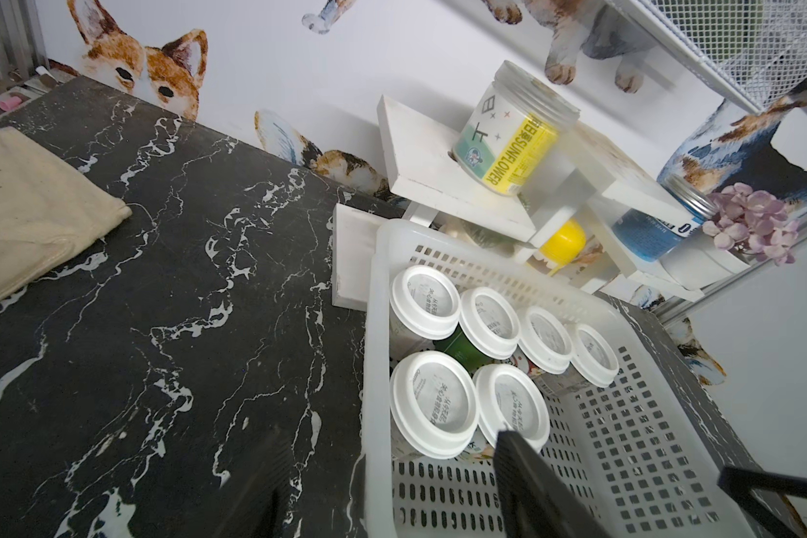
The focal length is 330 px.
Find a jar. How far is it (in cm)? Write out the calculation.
Position in the image: (520, 116)
Endpoints: (475, 106), (543, 156)
Span in pixels = sqrt((543 - 475)^2 + (156 - 106)^2) = 84 px
Physical span ≈ 7.6 cm
Distance from the camera = focal length * physical span / span in pixels = 330 * 7.6 / 84 = 29.9 cm
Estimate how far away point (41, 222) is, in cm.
26.0
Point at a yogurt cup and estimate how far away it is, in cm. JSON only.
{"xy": [433, 395], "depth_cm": 23.9}
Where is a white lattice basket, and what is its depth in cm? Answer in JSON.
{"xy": [753, 33], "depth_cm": 30.3}
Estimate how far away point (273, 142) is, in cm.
48.5
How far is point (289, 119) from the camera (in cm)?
46.4
